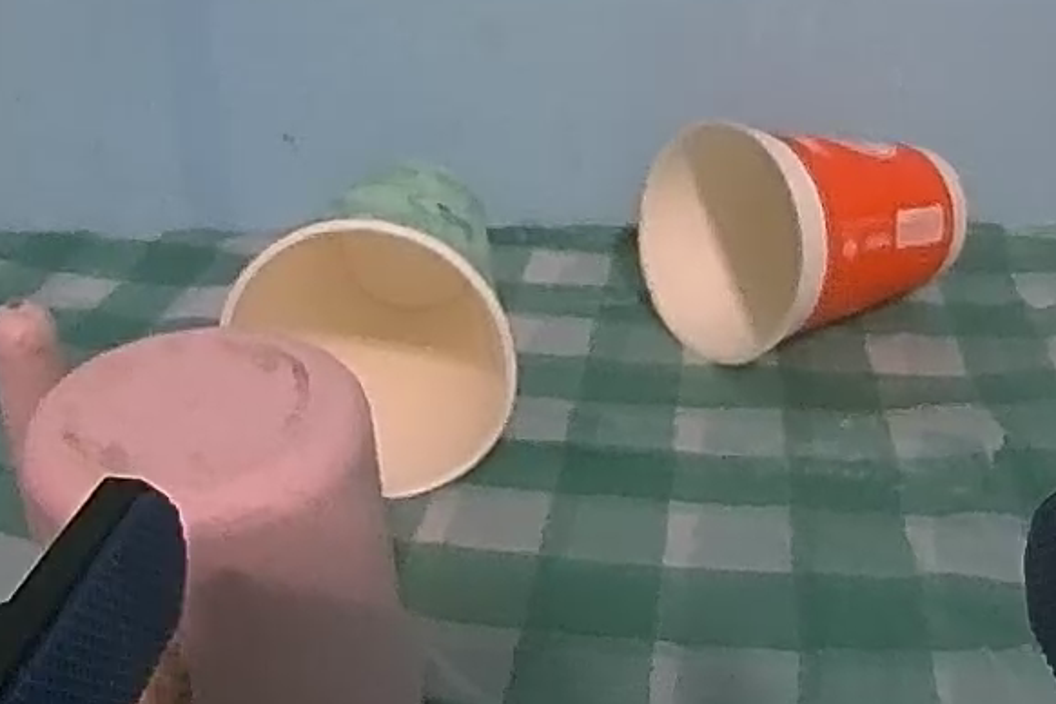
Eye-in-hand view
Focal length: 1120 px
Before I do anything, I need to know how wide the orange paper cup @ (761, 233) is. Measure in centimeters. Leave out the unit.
7
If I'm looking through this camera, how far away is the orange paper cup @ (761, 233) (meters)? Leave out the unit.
0.40
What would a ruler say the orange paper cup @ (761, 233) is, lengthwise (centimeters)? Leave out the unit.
12
